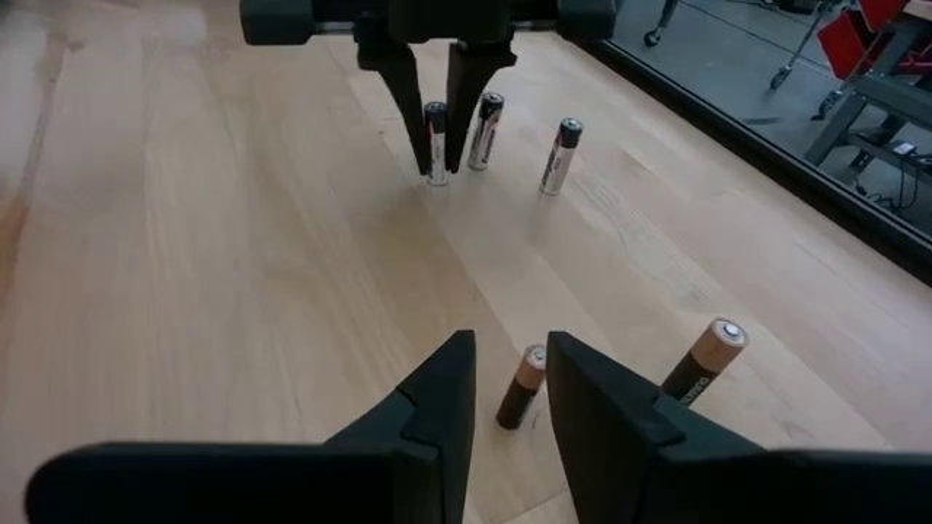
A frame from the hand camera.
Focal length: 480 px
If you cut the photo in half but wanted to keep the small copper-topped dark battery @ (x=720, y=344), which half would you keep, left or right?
right
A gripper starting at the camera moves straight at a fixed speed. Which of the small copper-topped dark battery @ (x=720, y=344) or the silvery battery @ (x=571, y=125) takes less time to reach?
the small copper-topped dark battery
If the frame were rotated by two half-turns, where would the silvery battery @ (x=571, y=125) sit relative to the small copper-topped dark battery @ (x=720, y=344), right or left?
left
